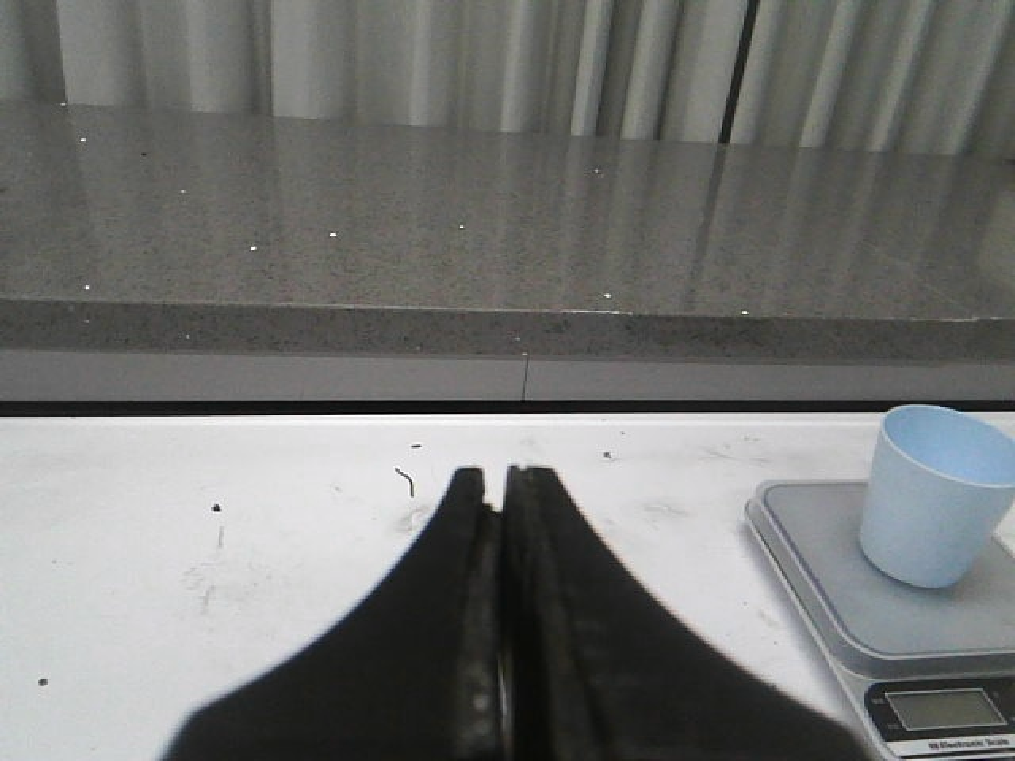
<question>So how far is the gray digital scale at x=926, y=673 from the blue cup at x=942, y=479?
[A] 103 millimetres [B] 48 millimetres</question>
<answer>A</answer>
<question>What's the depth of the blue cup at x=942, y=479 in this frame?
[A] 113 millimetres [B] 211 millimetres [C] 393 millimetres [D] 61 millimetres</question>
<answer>C</answer>
